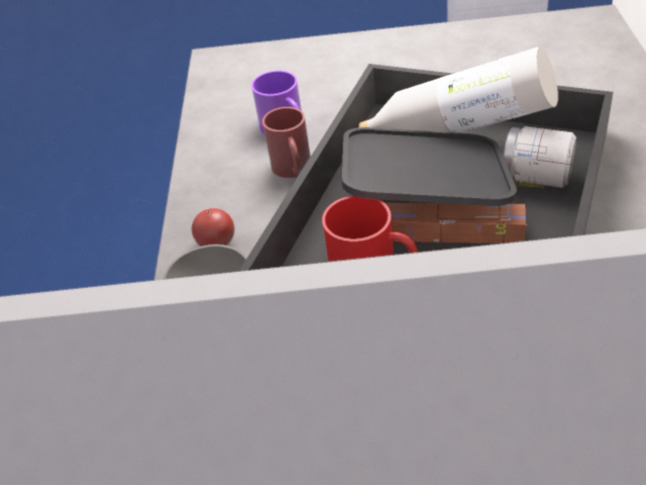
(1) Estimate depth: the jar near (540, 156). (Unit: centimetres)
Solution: Approximately 111.9 centimeters
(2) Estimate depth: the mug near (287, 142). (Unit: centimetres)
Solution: Approximately 120.9 centimeters
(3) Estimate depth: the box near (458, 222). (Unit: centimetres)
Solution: Approximately 107.9 centimeters
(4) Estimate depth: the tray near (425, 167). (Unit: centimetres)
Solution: Approximately 110.4 centimeters
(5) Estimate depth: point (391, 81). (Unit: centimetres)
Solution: Approximately 133.3 centimeters
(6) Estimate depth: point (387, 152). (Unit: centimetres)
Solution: Approximately 114.5 centimeters
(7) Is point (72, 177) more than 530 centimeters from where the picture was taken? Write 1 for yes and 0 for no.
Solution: 0
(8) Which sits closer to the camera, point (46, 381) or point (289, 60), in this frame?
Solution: Point (46, 381)
